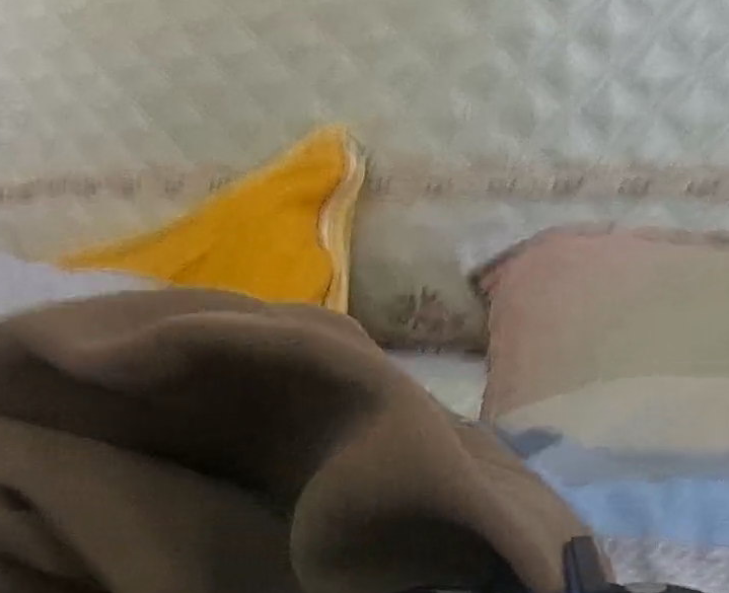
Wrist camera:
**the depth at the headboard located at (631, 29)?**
57.8 cm

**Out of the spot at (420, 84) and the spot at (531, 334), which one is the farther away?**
the spot at (420, 84)

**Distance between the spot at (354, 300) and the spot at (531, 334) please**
25.8 cm

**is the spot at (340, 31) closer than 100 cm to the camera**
yes

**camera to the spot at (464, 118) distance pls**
65.3 cm

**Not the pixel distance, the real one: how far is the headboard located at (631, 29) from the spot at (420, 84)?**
19.2 cm

